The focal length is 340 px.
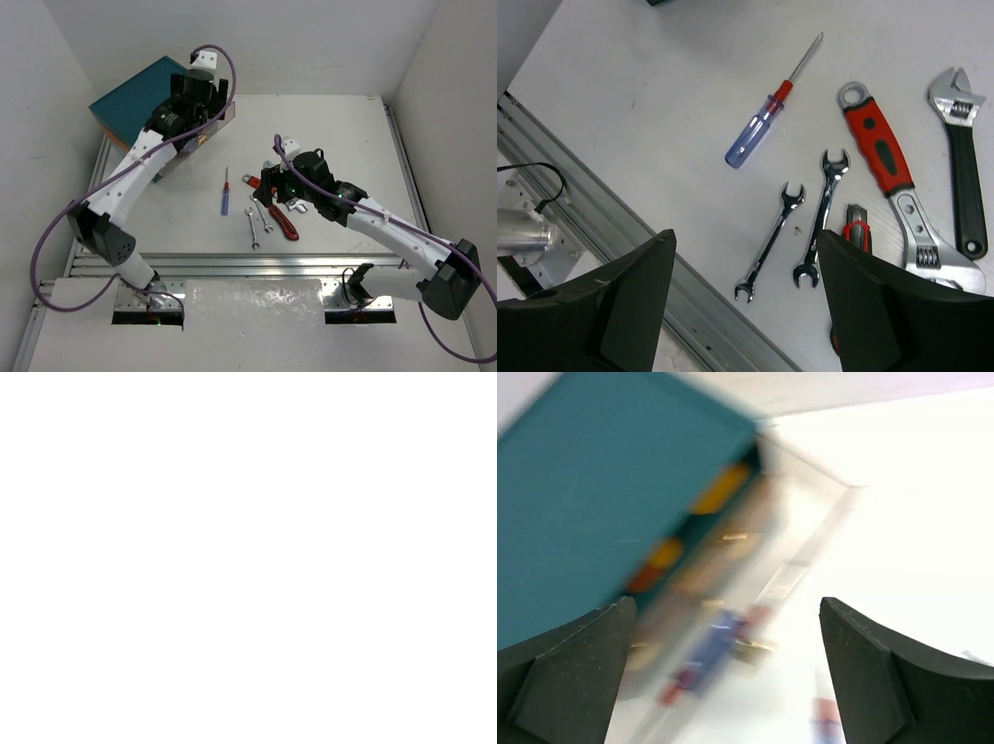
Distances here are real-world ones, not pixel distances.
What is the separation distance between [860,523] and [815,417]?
0.667 feet

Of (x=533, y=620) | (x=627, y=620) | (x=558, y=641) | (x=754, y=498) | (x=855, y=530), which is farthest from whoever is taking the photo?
(x=855, y=530)

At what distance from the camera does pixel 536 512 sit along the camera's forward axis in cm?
31.6

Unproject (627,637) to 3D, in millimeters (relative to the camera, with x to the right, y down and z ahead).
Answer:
(-49, 33, 140)

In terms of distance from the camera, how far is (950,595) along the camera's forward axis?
44.5cm

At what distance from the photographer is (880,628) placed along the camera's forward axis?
10.2cm

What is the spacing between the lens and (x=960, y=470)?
496 mm

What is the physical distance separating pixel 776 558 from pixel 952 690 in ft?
1.46

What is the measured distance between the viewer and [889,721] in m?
0.08

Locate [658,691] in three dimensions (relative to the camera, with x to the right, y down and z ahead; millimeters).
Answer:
(-124, 189, 474)

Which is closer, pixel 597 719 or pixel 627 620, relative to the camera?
pixel 597 719

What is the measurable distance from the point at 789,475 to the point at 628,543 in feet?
1.06

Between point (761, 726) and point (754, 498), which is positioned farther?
point (761, 726)

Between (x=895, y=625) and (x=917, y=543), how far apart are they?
0.388 ft

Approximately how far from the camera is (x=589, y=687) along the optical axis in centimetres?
10.4

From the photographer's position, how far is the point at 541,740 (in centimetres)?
7.9

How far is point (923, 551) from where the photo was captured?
0.47m

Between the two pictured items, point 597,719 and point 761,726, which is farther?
point 761,726

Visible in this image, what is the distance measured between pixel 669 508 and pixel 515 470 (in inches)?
6.97

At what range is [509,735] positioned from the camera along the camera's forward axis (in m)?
0.07

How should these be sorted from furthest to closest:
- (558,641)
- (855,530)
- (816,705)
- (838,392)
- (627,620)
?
(838,392) > (855,530) > (816,705) > (627,620) > (558,641)

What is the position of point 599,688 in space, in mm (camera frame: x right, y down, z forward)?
(-49, 44, 111)

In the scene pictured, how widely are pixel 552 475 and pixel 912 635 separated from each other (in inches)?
17.92
